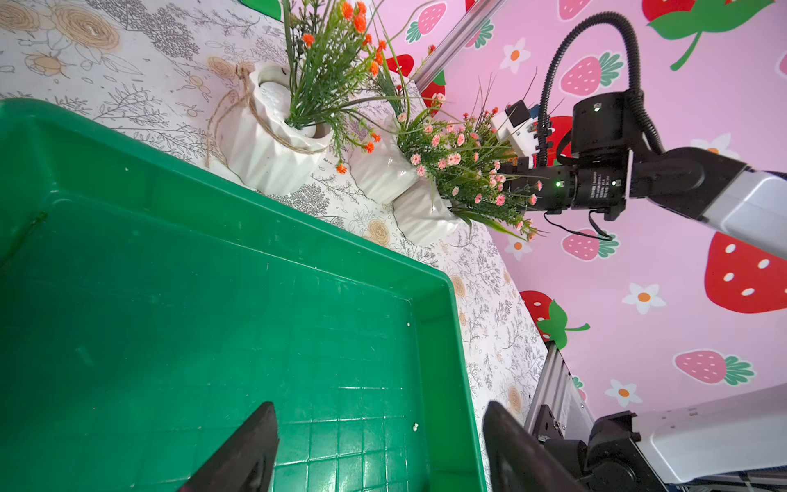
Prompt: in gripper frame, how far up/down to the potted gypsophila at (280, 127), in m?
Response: up 0.074 metres

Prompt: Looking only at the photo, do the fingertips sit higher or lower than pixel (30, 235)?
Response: lower

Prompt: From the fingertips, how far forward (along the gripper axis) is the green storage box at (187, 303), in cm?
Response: approx. 10.5 centimetres

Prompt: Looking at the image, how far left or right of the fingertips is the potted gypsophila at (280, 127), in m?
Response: left 0.087 metres

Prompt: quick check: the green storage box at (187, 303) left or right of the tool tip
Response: left

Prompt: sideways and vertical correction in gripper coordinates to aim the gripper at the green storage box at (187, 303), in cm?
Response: left 14.6 centimetres, down 3.4 centimetres

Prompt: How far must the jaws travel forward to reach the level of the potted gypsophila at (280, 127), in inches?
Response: approx. 7.5 inches

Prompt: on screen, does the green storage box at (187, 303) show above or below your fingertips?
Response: above

